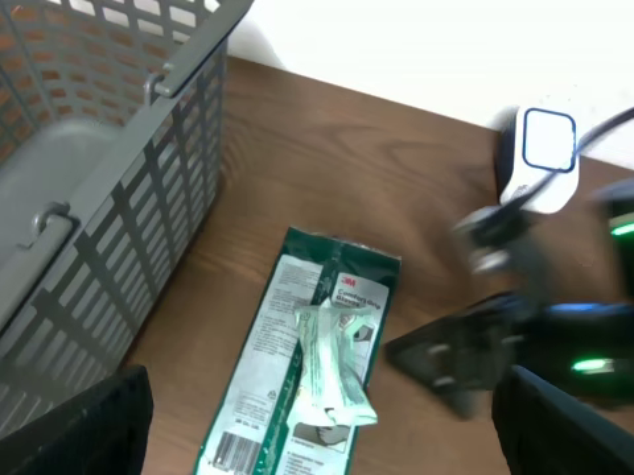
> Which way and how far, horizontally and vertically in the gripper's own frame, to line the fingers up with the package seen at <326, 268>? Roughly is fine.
Move the gripper 1 centimeter right and 18 centimeters down.
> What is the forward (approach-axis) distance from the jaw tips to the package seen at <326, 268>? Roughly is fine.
36 centimeters in the pointing direction.
